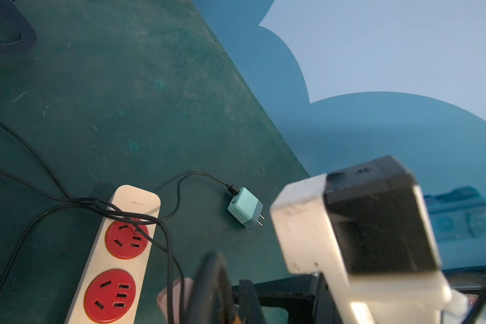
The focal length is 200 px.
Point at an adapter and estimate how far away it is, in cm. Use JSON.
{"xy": [246, 207], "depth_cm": 29.8}
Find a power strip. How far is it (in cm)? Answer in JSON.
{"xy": [104, 305], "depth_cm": 16.0}
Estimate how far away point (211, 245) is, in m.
0.267
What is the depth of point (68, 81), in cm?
22.8
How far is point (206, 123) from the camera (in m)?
0.340
